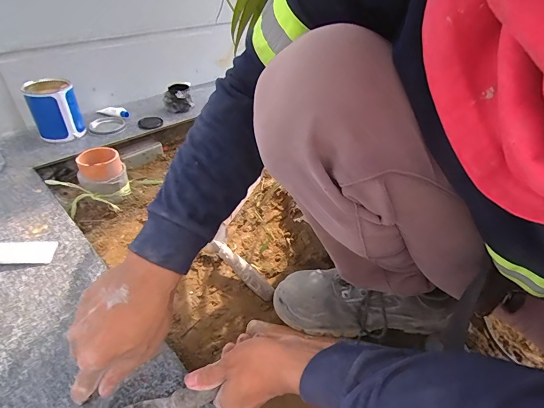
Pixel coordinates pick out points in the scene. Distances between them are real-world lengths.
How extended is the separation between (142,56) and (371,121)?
38.66 inches

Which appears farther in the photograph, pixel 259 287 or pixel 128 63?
pixel 128 63

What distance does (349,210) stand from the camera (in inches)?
10.25

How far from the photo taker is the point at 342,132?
21.4 cm

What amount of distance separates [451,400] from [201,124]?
0.30 m

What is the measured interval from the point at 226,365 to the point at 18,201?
1.801ft

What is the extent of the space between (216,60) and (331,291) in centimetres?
98.3

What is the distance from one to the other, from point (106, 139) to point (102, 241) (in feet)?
0.94

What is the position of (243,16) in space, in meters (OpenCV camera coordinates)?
(-0.033, -0.222, 0.389)

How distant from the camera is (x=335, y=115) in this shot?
0.687 ft

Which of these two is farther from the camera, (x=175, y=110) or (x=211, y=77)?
(x=211, y=77)

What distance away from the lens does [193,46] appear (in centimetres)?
110.9

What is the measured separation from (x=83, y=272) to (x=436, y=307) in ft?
1.68

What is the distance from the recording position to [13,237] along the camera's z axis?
21.87 inches

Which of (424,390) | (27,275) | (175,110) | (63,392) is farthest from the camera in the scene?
(175,110)

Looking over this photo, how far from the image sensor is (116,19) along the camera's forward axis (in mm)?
858

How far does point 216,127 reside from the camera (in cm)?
31.5

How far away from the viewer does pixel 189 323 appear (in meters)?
0.55

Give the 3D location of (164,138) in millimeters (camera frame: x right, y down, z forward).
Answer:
(-317, -192, 970)

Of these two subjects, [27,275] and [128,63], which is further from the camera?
[128,63]

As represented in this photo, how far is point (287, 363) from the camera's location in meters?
0.30

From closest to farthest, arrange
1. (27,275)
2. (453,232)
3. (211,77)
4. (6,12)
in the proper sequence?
(453,232) → (27,275) → (6,12) → (211,77)

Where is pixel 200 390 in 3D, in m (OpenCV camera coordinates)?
(-0.076, 0.199, 0.350)
